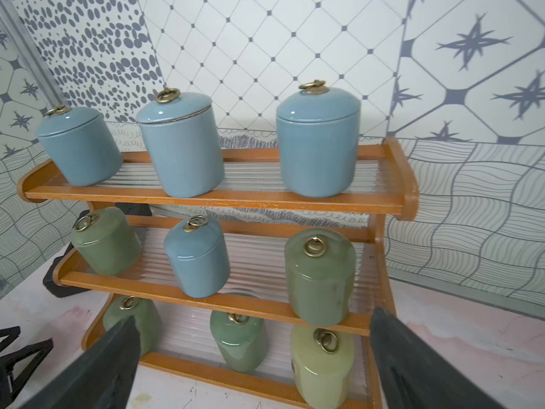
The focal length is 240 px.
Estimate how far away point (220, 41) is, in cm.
39.2
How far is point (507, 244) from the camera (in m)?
0.377
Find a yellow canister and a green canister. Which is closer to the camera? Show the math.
Yellow canister: at (322, 365), depth ≈ 28.4 cm
Green canister: at (320, 276), depth ≈ 23.2 cm
Compare the depths: 23.2 < 28.4
Answer: green canister
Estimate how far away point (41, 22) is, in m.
0.541
